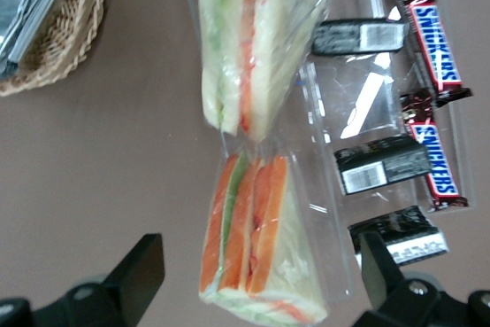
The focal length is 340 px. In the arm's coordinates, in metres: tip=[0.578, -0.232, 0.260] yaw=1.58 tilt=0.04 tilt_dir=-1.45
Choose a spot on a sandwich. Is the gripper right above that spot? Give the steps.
Sandwich: at (253, 246)
Spot straight below the gripper: (277, 186)
Error right in the image: about -0.011 m
Error up in the image: about -0.022 m
Image right, in the arm's axes = (cos(yaw), sin(yaw)) = (cos(1.58), sin(1.58)) = (-0.009, 1.000)
Image up, in the arm's axes = (-sin(yaw), cos(yaw)) = (-1.000, -0.009)
Move = error right * image right + error up * image up = -0.011 * (-0.009, 1.000) + (-0.022) * (-1.000, -0.009) = (0.022, -0.011) m
Target = tip + move = (0.578, -0.232) + (0.022, -0.011) = (0.600, -0.243) m
Length of the move = sqrt(0.022^2 + (-0.011)^2) = 0.025 m
Lined up (within 0.02 m)? 0.025 >= 0.02, so no
